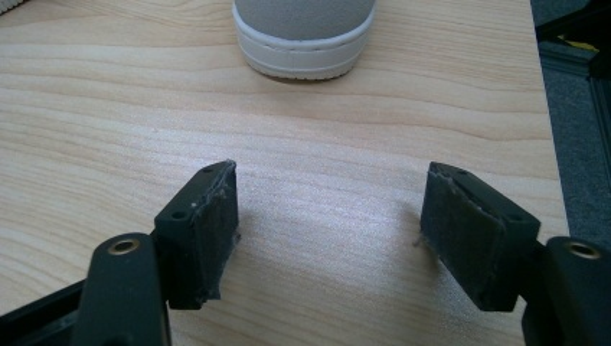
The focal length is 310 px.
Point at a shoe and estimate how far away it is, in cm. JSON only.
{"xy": [301, 36], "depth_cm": 11.6}
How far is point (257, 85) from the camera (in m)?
0.137
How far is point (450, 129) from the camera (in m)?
0.127
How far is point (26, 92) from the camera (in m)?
0.135
